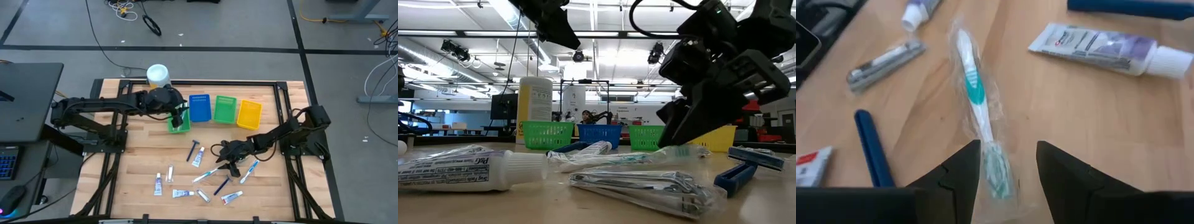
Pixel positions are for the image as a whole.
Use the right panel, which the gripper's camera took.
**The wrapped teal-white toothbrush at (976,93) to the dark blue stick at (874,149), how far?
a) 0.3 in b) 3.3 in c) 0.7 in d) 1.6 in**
b

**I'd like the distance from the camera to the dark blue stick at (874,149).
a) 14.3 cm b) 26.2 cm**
a

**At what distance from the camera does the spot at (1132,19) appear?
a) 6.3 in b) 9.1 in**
a

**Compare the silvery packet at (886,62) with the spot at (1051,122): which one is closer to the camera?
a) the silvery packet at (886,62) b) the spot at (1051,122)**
b

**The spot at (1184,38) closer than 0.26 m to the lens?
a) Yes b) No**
a

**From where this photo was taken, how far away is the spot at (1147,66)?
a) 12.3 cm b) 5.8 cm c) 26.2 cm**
a

